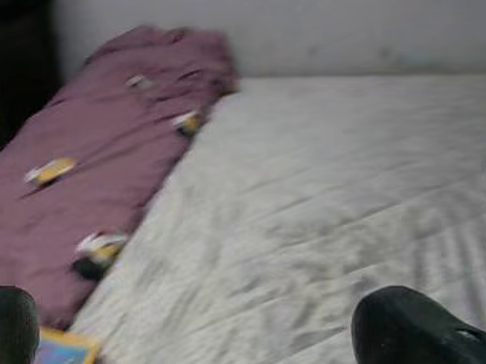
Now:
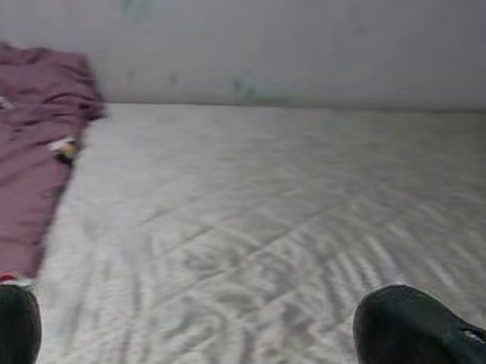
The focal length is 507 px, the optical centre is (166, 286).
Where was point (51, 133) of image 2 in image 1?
[178, 108]
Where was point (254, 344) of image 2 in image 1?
[314, 310]
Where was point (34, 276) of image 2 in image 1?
[130, 233]
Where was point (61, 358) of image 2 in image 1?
[134, 303]
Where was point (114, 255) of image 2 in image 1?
[207, 219]
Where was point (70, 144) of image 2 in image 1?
[193, 118]
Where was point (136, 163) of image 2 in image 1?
[254, 136]
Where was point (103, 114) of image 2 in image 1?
[235, 89]
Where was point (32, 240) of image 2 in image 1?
[137, 203]
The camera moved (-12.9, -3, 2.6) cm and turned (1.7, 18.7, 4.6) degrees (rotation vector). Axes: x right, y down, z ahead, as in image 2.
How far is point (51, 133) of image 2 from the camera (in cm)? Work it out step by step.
Match in image 1: (178, 108)
Lens distortion: small
Corrected for the turn = (178, 108) rotated by (-1.7, -18.7, -4.6) degrees = (-6, 123)
Parallax in x = -6 - 51 = -57 px
Pixels from centre = -6 - 166 = -172 px
Depth = (focal length * move right - pixels from centre * move ahead) / parallax = (507 * (-12.9) - (-172) * 2.6) / (-57) = (-6540.3 - (-447.2)) / (-57) = -6093.1 / (-57) = 106.9 cm
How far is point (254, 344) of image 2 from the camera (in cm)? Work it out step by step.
Match in image 1: (314, 310)
Lens distortion: small
Corrected for the turn = (314, 310) rotated by (-1.7, -18.7, -4.6) degrees = (147, 319)
Parallax in x = 147 - 254 = -107 px
Pixels from centre = 147 - 166 = -19 px
Depth = (focal length * move right - pixels from centre * move ahead) / parallax = (507 * (-12.9) - (-19) * 2.6) / (-107) = (-6540.3 - (-49.4)) / (-107) = -6490.9 / (-107) = 60.7 cm
